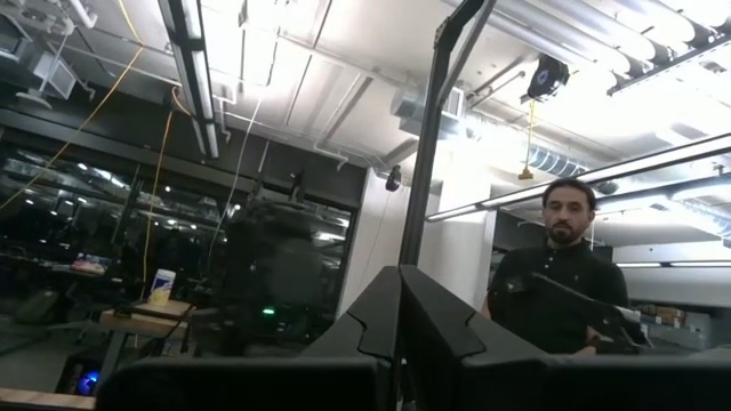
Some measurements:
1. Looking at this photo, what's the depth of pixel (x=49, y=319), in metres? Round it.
3.52 m.
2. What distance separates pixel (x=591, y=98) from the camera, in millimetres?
2722 mm.
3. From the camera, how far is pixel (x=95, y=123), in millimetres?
4115 mm.
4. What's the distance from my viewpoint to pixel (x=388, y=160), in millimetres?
4522 mm.
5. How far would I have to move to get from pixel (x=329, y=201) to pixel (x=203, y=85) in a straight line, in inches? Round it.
93 in.
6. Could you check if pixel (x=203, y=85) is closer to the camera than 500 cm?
Yes.
